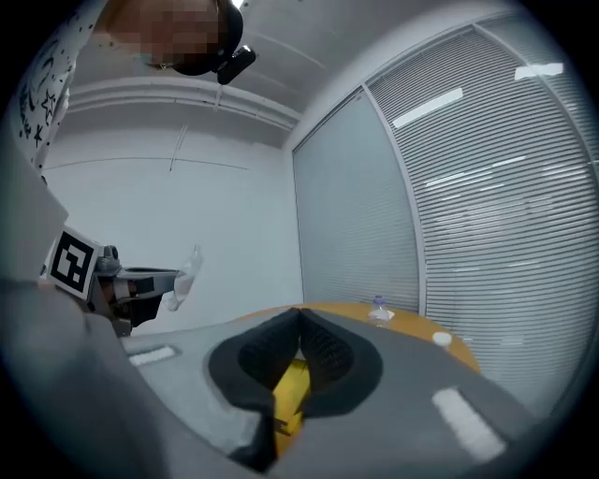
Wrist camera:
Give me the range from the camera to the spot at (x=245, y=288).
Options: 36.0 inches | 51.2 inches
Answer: 51.2 inches
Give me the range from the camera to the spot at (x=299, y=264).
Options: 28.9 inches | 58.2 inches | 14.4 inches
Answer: 58.2 inches
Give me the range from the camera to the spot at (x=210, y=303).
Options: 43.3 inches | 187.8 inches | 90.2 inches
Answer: 43.3 inches
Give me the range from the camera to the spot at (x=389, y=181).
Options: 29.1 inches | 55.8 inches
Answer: 29.1 inches
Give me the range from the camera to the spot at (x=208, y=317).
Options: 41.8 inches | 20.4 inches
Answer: 41.8 inches
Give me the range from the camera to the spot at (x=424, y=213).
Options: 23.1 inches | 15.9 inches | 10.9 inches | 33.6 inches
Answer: 23.1 inches
